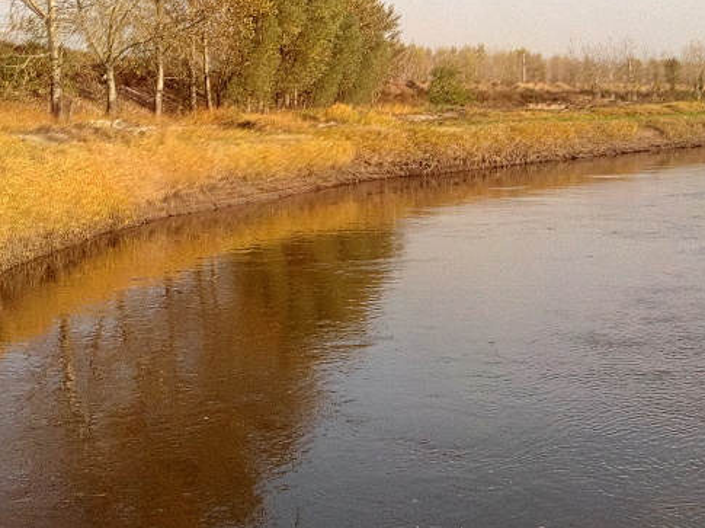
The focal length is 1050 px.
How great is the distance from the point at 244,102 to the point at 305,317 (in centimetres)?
2514

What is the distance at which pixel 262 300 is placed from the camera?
51.3ft

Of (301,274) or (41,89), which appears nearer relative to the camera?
(301,274)

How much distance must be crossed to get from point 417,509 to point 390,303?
7.37 m

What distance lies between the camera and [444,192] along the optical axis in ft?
101

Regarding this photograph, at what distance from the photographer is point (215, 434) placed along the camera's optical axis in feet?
32.3

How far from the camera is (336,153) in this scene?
3264 cm

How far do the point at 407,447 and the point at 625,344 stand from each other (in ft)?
13.7

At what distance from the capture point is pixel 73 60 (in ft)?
106

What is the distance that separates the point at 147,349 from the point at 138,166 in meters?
11.4

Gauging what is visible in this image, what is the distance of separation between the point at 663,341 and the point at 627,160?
3038 centimetres

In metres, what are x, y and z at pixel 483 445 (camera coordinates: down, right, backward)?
(1.56, 1.14, -9.32)

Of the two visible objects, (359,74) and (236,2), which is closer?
(236,2)

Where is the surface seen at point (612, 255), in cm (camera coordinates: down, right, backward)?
(-16, 462, -1855)

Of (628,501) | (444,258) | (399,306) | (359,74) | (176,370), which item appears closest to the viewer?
(628,501)

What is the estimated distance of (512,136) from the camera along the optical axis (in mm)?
40489

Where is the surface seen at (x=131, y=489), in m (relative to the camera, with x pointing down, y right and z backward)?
(1.74, -1.71, -8.56)

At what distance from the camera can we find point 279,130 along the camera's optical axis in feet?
109

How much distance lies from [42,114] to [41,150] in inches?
388

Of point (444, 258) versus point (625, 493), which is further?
point (444, 258)

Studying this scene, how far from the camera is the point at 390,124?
39.1m

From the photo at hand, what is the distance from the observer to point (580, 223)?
22.9 meters

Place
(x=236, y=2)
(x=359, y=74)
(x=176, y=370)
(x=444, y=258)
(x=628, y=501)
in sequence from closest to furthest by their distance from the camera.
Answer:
1. (x=628, y=501)
2. (x=176, y=370)
3. (x=444, y=258)
4. (x=236, y=2)
5. (x=359, y=74)
